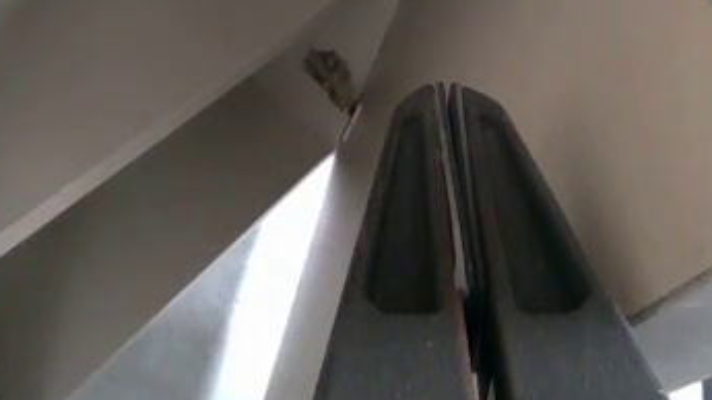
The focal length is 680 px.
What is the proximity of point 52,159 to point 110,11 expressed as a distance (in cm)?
10.1

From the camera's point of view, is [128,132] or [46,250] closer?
[128,132]

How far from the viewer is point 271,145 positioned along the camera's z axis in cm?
68.7

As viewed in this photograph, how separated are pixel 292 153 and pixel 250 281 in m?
0.155

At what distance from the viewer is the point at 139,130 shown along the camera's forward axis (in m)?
0.343

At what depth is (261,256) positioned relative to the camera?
755mm

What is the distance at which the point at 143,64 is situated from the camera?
0.366m

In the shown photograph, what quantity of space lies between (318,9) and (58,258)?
0.317 m

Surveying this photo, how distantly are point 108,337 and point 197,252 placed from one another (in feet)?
0.329

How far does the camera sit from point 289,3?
1.352ft

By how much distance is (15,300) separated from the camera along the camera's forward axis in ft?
1.804

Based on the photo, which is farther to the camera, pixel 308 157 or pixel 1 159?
pixel 308 157

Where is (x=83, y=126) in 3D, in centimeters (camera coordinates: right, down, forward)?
(-13.3, -3.7, 33.7)

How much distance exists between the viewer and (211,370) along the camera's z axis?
693mm

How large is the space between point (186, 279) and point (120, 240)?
0.066m

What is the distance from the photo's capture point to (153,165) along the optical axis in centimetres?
63.6

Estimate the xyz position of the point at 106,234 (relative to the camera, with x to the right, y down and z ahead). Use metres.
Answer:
(-0.212, 0.028, 0.594)

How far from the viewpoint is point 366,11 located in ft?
1.743

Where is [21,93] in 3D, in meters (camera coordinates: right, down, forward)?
(-0.165, -0.053, 0.339)

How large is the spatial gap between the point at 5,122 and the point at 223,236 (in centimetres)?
30.8

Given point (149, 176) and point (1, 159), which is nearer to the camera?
point (1, 159)
